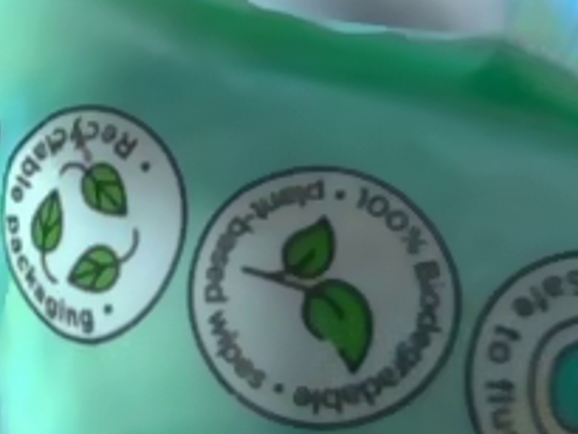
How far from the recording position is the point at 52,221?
0.07 meters

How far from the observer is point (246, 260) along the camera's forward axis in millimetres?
62

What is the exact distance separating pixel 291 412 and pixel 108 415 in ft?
0.04

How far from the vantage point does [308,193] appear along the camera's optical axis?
6.3 centimetres

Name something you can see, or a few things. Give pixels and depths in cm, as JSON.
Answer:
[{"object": "soft packet", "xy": [331, 339], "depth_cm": 6.1}]

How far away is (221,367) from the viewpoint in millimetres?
61

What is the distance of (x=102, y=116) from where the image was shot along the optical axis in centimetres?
6.7

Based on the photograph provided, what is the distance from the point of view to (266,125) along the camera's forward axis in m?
0.07

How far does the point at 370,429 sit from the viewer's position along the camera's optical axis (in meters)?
0.06

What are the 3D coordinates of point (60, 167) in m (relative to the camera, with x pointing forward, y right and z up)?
(0.066, -0.017, 0.004)

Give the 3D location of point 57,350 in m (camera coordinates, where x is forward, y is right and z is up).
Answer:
(0.064, -0.017, -0.010)

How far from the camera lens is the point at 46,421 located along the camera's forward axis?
0.06 m
